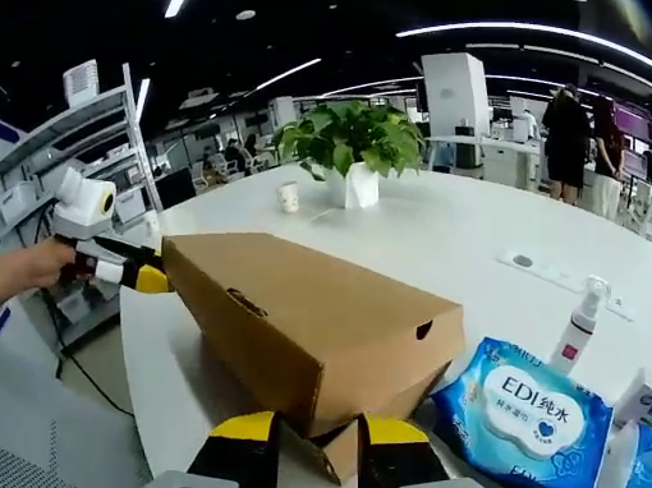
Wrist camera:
Could you tell me how far apart pixel x=454, y=457 and the blue wipes pack near x=526, y=426 really are? (Unit: millimetres)
Answer:
Just about 66 millimeters.
depth from camera for the blue wipes pack near x=526, y=426
(Unit: millimetres)
Answer:
Around 130 millimeters.
How far does the camera sit from pixel x=445, y=79? (Unit: millimetres)
Answer:
4316 millimeters or so.
Who's farther from the camera here, pixel x=320, y=424 or pixel x=524, y=270?
Answer:
Pixel x=524, y=270 is more distant.
How far off is pixel x=446, y=128 from pixel x=524, y=270? (Unit: millimetres)
Answer:
About 5402 millimeters, straight-line.
i need the depth for pixel x=446, y=128
(Unit: millimetres)
Answer:
Depth: 4725 millimeters.
